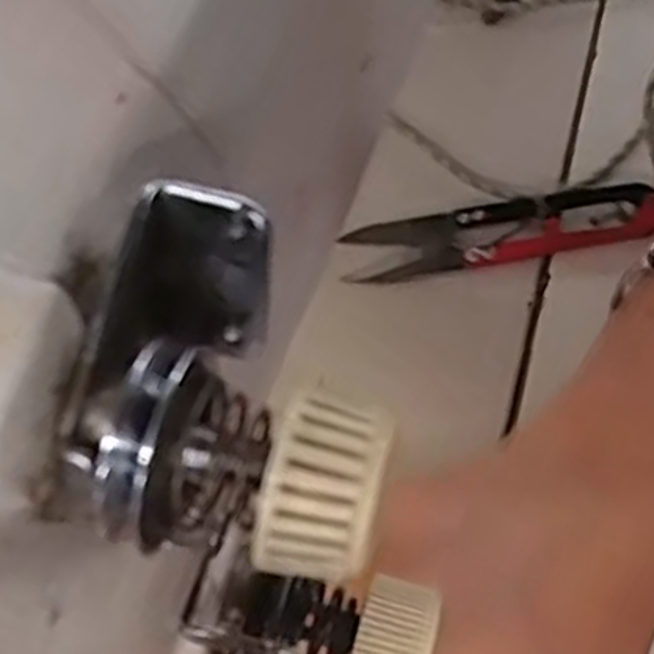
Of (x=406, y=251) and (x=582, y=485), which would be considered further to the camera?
(x=406, y=251)

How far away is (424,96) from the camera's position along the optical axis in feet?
1.128

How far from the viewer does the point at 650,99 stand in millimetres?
328

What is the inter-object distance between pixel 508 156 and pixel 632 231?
0.167 feet

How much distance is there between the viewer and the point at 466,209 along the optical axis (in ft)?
1.087

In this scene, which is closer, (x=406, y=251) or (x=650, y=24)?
(x=406, y=251)

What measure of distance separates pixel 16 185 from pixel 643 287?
216mm

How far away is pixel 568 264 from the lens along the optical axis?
1.059 feet

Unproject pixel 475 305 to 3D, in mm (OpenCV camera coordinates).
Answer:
(48, -7, 320)

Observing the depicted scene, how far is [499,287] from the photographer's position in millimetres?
321

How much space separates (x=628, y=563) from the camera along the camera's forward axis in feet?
0.724

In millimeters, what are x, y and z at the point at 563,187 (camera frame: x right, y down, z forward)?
(80, -47, 331)

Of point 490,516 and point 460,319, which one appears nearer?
point 490,516

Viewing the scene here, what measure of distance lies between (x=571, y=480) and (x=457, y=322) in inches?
3.71

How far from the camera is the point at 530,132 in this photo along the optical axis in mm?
346

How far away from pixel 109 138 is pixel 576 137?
0.287m

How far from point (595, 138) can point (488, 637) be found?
208 mm

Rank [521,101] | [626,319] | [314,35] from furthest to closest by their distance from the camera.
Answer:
[521,101], [626,319], [314,35]

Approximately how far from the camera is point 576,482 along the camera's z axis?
23.2 cm

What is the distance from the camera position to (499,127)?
0.344m

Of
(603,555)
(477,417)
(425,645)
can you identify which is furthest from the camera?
(477,417)

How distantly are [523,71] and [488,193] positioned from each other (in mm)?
54

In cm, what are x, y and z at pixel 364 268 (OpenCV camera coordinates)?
(1.3, -1.9, 32.4)
